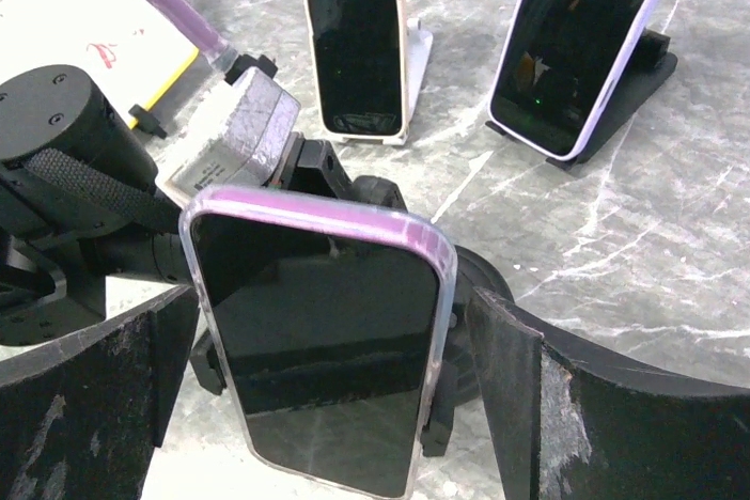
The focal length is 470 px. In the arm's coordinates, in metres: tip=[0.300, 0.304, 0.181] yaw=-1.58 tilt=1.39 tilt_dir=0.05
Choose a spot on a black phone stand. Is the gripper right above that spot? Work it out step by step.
Black phone stand: pixel (651, 67)
Going straight down, the gripper lands at: (331, 299)
Error right in the picture ~ 0.192 m
Error up in the picture ~ 0.226 m
Picture right, in the arm's axes = (cos(yaw), sin(yaw)) = (cos(-1.58), sin(-1.58)) = (-0.009, -1.000)
Picture up, in the arm's axes = (-sin(yaw), cos(yaw)) = (1.000, -0.009)
Move = error right * picture right + error up * picture up = 0.192 * (-0.009, -1.000) + 0.226 * (1.000, -0.009) = (0.224, -0.194) m
New position = tip + move = (0.300, 0.304) + (0.224, -0.194) = (0.524, 0.110) m
Length of the move = sqrt(0.224**2 + (-0.194)**2) = 0.296 m
Lined up (within 0.02 m)? 0.296 >= 0.02, so no
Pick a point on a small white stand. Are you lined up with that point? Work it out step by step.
Small white stand: pixel (421, 34)
Going straight down, the gripper lands at: (331, 299)
Error right in the picture ~ 0.027 m
Error up in the picture ~ 0.318 m
Picture right, in the arm's axes = (cos(yaw), sin(yaw)) = (cos(-1.58), sin(-1.58)) = (-0.009, -1.000)
Picture up, in the arm's axes = (-sin(yaw), cos(yaw)) = (1.000, -0.009)
Move = error right * picture right + error up * picture up = 0.027 * (-0.009, -1.000) + 0.318 * (1.000, -0.009) = (0.318, -0.030) m
New position = tip + move = (0.300, 0.304) + (0.318, -0.030) = (0.618, 0.274) m
Length of the move = sqrt(0.318**2 + (-0.030)**2) = 0.319 m
Lined up (within 0.02 m)? 0.319 >= 0.02, so no
